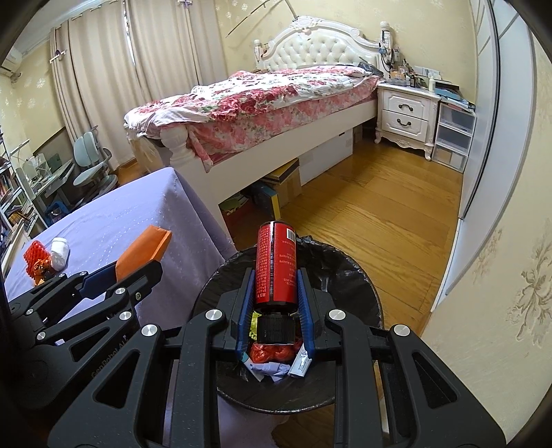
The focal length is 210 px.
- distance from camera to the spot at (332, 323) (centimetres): 7
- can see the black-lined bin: yep
